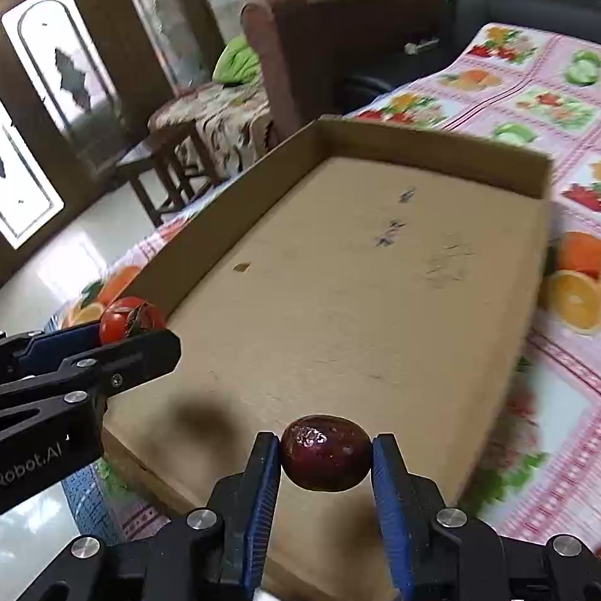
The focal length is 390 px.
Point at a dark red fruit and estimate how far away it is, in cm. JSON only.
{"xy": [326, 453], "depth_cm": 11.6}
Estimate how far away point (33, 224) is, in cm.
232.0
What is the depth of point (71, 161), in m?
2.271
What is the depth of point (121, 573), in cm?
6.0
